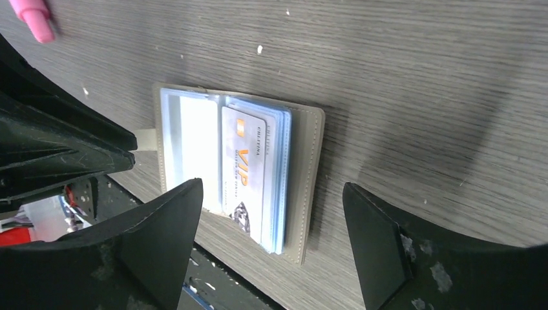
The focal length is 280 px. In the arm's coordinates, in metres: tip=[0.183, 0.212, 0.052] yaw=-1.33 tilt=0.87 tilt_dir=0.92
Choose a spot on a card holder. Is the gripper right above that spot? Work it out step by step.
Card holder: pixel (307, 115)
Going straight down, the gripper lands at: (292, 177)
Error right in the picture ≈ 0.000 m
Error up in the picture ≈ 0.035 m
Picture right, in the arm's axes = (cos(yaw), sin(yaw)) = (cos(-1.33), sin(-1.33)) = (0.238, -0.971)
Picture up, in the arm's axes = (-sin(yaw), cos(yaw)) = (0.971, 0.238)
Move = error right × picture right + error up × picture up = 0.000 × (0.238, -0.971) + 0.035 × (0.971, 0.238) = (0.034, 0.008) m
Goal = tip + move = (0.183, 0.212) + (0.034, 0.008) = (0.217, 0.220) m
Length of the move = √(0.034² + 0.008²) = 0.035 m
Lined up (within 0.02 m)? 0.035 ≥ 0.02, so no
